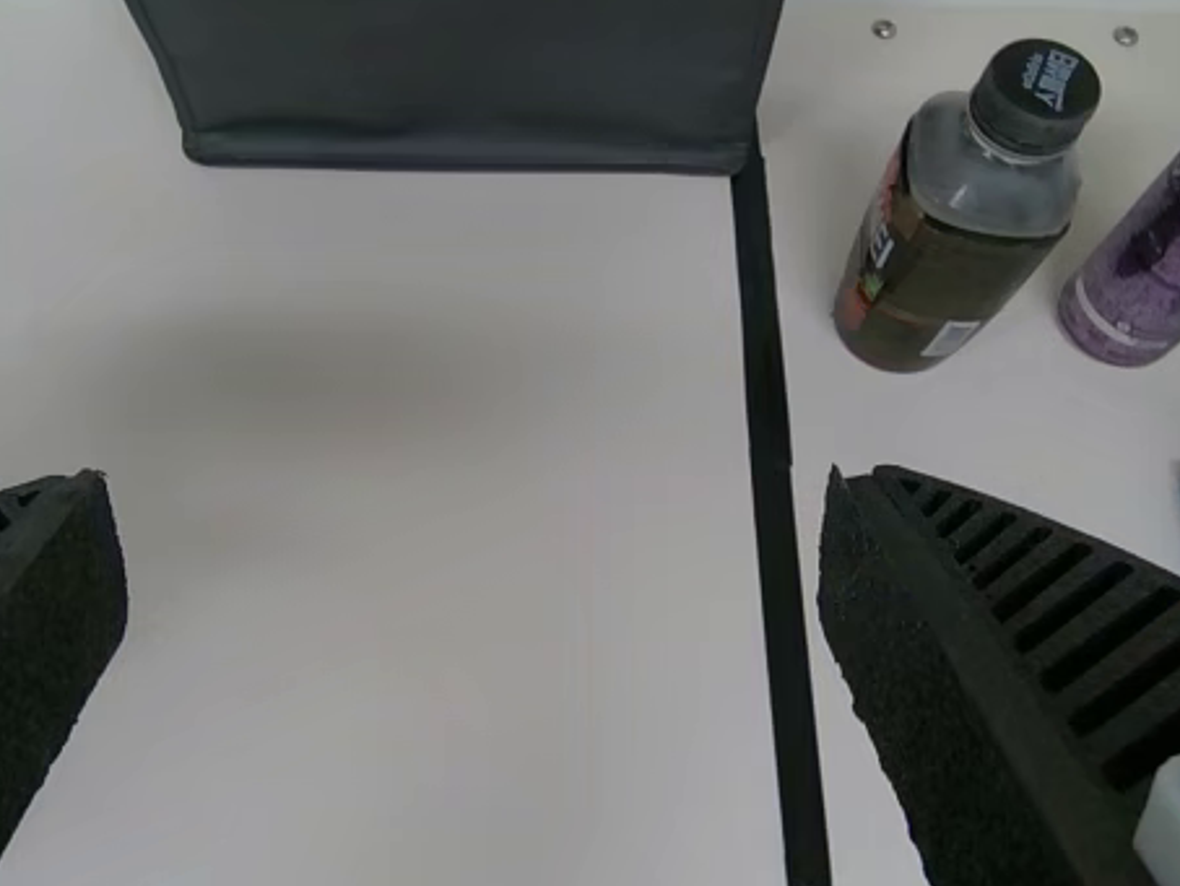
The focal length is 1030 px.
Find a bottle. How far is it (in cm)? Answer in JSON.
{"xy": [973, 201], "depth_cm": 38.3}
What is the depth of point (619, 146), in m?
0.525
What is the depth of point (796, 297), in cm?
50.9
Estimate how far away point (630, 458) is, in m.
0.473
